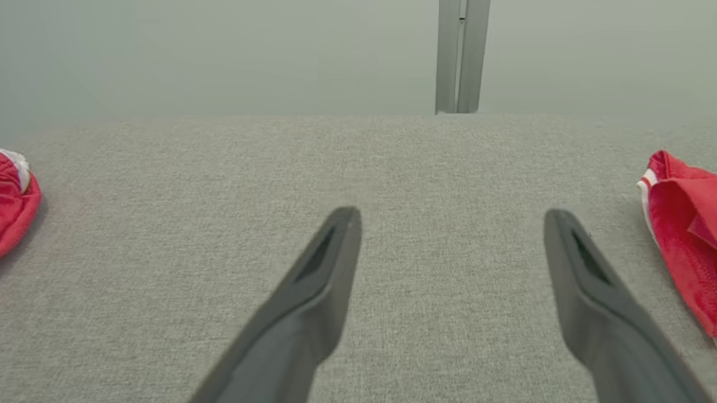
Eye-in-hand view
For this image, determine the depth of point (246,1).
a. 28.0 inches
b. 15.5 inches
a
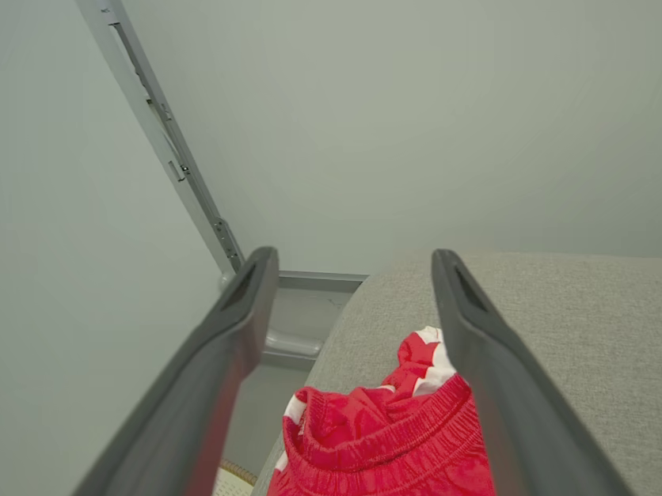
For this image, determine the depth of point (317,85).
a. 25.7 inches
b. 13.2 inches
a
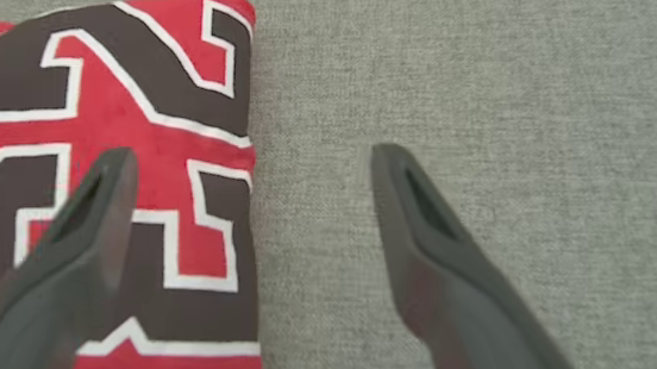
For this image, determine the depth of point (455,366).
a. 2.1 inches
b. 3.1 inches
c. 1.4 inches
b
